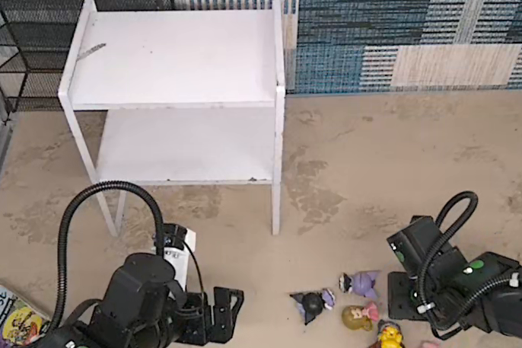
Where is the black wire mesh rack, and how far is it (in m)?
(21, 8), 1.097 m
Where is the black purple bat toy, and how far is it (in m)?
(310, 303), 0.917 m
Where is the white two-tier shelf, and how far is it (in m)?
(216, 101), 0.765 m
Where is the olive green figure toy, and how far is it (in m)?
(354, 316), 0.894 m
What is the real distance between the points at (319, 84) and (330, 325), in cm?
54.9
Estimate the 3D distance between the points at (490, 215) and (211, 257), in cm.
51.5
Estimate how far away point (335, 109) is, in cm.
123.2
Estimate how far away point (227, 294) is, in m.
0.711
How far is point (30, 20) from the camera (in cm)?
111.9
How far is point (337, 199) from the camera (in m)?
1.071
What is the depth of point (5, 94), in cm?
123.7
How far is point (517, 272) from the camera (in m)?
0.621
